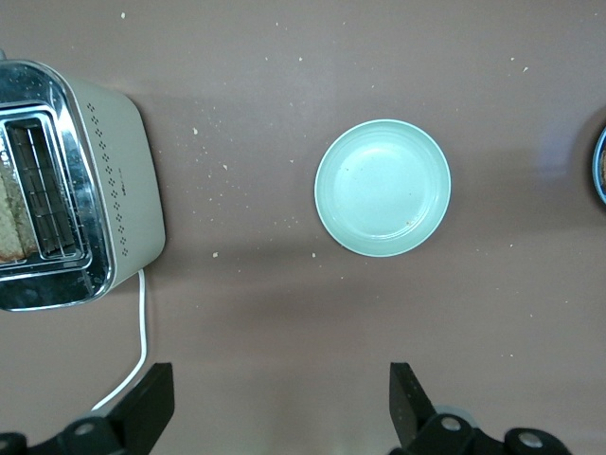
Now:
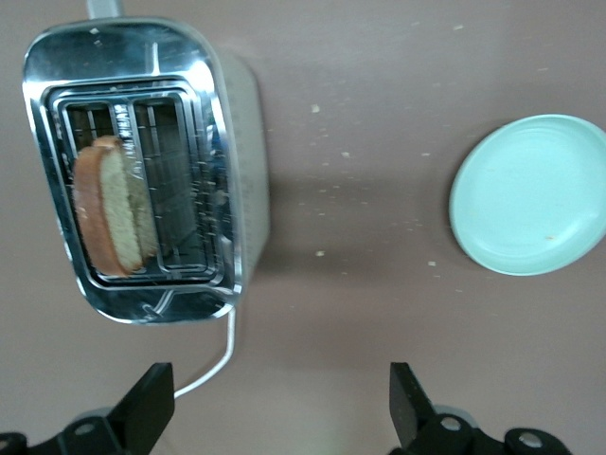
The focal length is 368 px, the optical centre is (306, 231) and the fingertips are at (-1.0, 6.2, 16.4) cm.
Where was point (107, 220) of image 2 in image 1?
out of view
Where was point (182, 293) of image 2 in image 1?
[60, 278]
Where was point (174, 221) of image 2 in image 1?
[57, 221]
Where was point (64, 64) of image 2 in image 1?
out of view
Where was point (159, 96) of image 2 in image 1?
[25, 118]
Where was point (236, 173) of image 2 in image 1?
[97, 175]
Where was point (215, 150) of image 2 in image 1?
[74, 156]
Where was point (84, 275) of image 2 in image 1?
out of view
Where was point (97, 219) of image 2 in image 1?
out of view
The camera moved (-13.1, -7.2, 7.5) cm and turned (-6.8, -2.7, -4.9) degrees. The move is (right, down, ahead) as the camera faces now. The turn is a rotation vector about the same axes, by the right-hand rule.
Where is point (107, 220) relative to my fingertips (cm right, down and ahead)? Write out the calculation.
In image 1: out of view, so can't triangulate
Depth by eye ≈ 25.3 cm
Right of the camera = (x - centre x) * depth / focal length = (107 - 306) * 25.3 / 368 = -13.7 cm
Down from the camera = (y - centre y) * depth / focal length = (220 - 231) * 25.3 / 368 = -0.8 cm
From the fingertips = (right, down, depth) - fingertips = (-13.7, -0.8, 25.3) - (-1.0, 6.2, 16.4) = (-12.7, -7.0, 8.9) cm
Would closing now pinch that exact spot? no
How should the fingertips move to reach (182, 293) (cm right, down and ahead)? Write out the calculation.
In image 1: (60, 278)
Lens distortion: small
Without the rotation = (60, 278) rotated by (6.8, 2.7, 4.9) degrees = (84, 214)
Disparity in x = 84 - 182 = -98 px
Pixels from centre = 84 - 306 = -222 px
Depth = (focal length * move right - pixels from centre * move ahead) / disparity = (368 * (-13.1) - (-222) * 7.5) / (-98) = (-4820.8 - (-1665)) / (-98) = -3155.8 / (-98) = 32.2 cm
Right of the camera = (x - centre x) * depth / focal length = (182 - 306) * 32.2 / 368 = -10.8 cm
Down from the camera = (y - centre y) * depth / focal length = (293 - 231) * 32.2 / 368 = 5.4 cm
From the fingertips = (right, down, depth) - fingertips = (-10.8, 5.4, 32.2) - (-1.0, 6.2, 16.4) = (-9.8, -0.8, 15.8) cm
Would closing now pinch that exact spot? no
